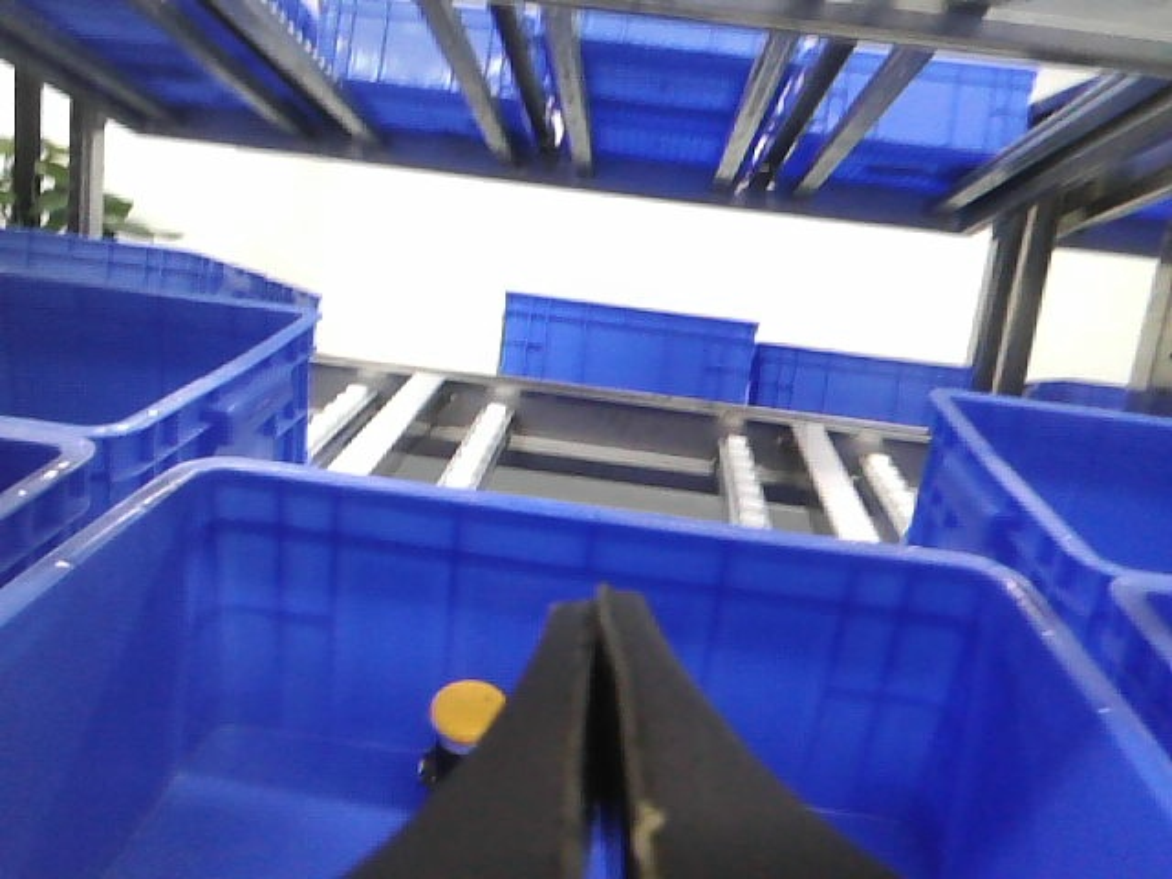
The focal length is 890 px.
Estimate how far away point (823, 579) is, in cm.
44.0
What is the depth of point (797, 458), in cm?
97.9
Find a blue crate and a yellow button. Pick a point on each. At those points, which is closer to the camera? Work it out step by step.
Blue crate: pixel (559, 339), depth ≈ 121.8 cm
Yellow button: pixel (466, 705), depth ≈ 41.9 cm
Depths: 41.9 < 121.8
Answer: yellow button
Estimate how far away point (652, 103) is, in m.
1.216
